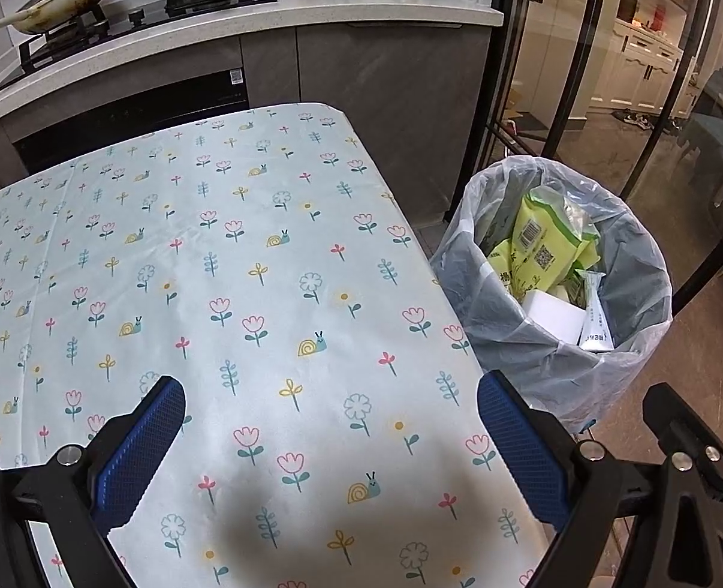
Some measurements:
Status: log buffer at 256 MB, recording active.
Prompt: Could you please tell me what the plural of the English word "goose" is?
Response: The plural of "goose" is "geese".

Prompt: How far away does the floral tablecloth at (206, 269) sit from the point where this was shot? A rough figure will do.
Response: around 27 cm

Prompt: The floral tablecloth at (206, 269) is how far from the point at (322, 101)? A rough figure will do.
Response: around 66 cm

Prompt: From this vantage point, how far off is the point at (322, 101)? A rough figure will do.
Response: around 77 cm

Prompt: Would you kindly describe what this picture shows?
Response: A gripper with blue-padded fingers is held over a table with a flower and snail patterned cover in a kitchen, with a lined trash bin beside it.

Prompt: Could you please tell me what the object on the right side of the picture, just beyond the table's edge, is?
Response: A lined trash bin

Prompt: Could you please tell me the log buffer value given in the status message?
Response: 256 MB

